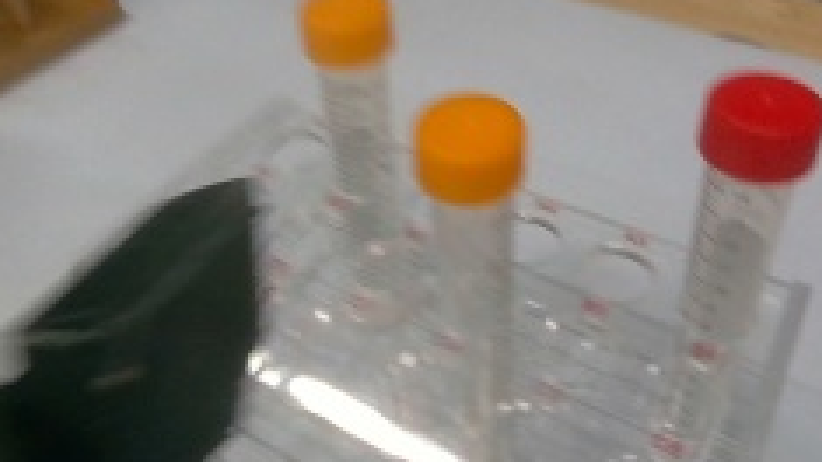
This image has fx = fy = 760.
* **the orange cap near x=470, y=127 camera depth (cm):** 14
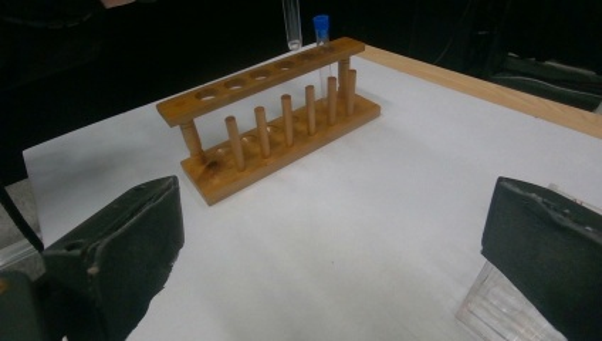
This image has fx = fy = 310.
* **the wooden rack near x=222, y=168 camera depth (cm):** 32
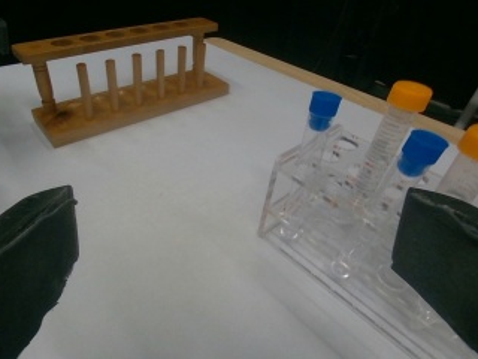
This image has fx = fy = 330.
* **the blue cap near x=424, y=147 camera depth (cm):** 15
